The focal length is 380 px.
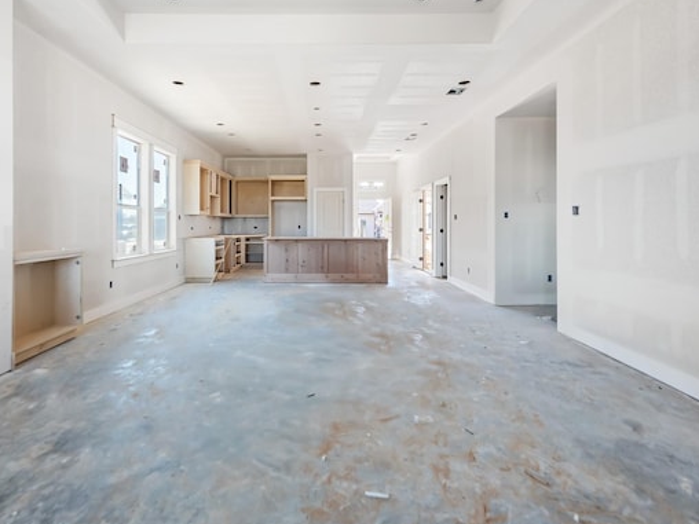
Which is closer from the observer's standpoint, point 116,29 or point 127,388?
point 127,388

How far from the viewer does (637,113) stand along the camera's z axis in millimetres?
3236

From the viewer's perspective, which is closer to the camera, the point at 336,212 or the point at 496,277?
the point at 496,277

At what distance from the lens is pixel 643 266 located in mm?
3235

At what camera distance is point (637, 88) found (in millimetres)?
3230

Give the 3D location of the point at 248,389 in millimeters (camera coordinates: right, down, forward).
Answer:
(-719, 893, 2601)

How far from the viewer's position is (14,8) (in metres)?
2.95

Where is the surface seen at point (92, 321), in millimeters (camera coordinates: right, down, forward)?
(-3141, 719, 4353)

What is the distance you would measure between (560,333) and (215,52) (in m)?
4.81

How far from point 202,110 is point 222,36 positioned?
258cm

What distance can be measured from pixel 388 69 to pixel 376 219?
12.3 meters

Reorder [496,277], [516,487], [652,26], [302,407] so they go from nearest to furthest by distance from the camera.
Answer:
[516,487], [302,407], [652,26], [496,277]

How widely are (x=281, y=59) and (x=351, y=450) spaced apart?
4.06 metres

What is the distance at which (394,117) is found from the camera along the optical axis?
6779 mm

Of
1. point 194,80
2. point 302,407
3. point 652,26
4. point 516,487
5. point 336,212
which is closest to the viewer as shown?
point 516,487

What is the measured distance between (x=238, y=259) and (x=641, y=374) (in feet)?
28.9

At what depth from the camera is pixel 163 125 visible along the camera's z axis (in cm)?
627

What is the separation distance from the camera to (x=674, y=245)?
116 inches

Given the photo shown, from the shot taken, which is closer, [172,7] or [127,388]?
[127,388]

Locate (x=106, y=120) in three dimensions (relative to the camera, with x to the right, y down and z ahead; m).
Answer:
(-3.15, -1.84, 4.59)

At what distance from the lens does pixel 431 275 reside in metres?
8.88

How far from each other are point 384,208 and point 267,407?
1131 cm

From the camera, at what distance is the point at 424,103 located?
6.01 metres
